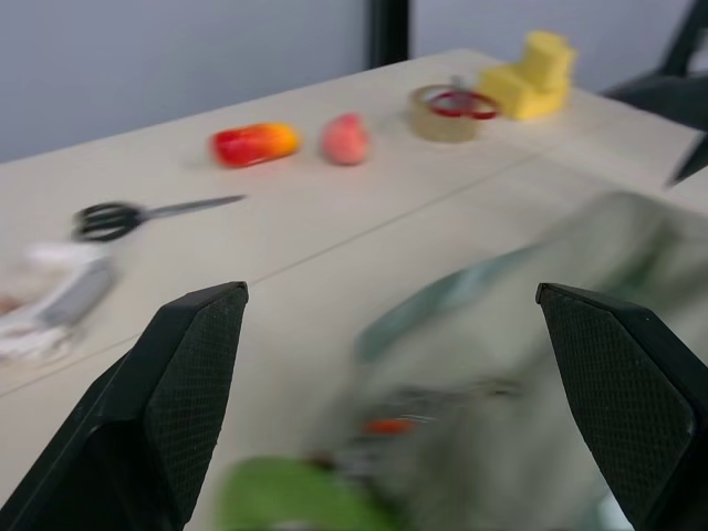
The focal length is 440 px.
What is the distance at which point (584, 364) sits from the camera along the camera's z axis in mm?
85

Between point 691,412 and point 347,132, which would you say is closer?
point 691,412

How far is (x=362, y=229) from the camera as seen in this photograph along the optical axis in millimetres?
448

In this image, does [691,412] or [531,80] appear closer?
[691,412]

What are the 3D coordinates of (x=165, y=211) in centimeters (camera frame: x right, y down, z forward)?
(-20.1, -5.8, 46.5)

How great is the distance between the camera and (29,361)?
327 mm

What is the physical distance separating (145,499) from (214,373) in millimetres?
23

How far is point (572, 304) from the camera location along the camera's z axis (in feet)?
0.294

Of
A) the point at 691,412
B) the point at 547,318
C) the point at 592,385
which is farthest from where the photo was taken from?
the point at 547,318

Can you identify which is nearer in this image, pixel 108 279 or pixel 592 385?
pixel 592 385

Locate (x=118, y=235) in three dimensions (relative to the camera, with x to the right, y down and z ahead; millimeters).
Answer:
(-234, -31, 433)

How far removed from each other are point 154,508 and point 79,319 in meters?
0.352

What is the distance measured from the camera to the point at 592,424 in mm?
81

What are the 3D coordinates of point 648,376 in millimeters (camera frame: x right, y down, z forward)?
(45, 17, 66)

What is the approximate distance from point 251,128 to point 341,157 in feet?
0.368

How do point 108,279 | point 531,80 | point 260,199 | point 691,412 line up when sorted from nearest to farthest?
point 691,412
point 108,279
point 260,199
point 531,80

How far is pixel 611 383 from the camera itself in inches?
2.98

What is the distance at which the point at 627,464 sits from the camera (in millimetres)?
70

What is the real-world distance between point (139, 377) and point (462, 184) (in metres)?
0.490

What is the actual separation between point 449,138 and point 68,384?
49.5 centimetres

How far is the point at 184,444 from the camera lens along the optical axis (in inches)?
2.63

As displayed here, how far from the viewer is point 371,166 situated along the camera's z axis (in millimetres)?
540

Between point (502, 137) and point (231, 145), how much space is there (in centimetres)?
36.2
